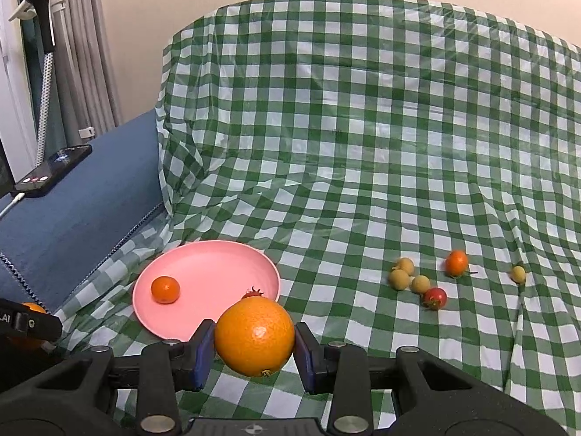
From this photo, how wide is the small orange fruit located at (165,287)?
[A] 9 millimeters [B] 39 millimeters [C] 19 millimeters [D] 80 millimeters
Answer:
B
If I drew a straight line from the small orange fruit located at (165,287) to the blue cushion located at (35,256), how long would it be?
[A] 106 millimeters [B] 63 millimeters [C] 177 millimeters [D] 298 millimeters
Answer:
C
